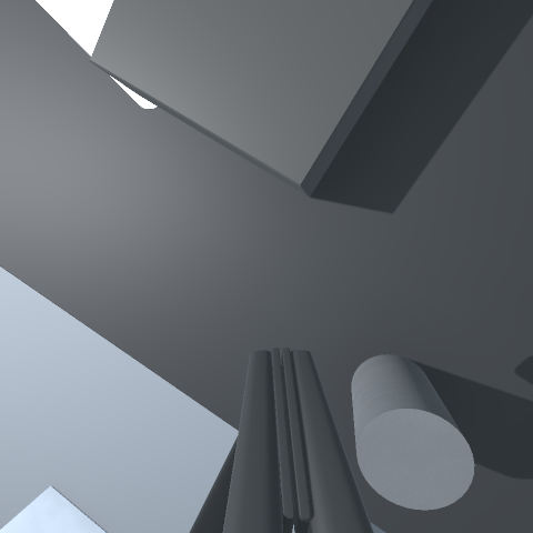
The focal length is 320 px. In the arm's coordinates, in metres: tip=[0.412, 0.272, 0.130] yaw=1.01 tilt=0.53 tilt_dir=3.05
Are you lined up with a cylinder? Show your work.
Cylinder: pixel (408, 435)
Going straight down, the gripper lands at: (310, 294)
Gap right in the image ≈ 0.042 m
Gap up in the image ≈ -0.042 m
Image right, in the arm's axes = (cos(yaw), sin(yaw)) = (cos(1.01), sin(1.01)) = (0.532, 0.847)
Image up, in the arm's axes = (-sin(yaw), cos(yaw)) = (-0.847, 0.532)
Move = gap right × image right + gap up × image up = 0.042 × (0.532, 0.847) + (-0.042) × (-0.847, 0.532) = (0.058, 0.013) m
Target = tip + move = (0.412, 0.272) + (0.058, 0.013) = (0.470, 0.285) m
Length of the move = √(0.058² + 0.013²) = 0.059 m
Lined up (within 0.02 m)? 0.059 ≥ 0.02, so no
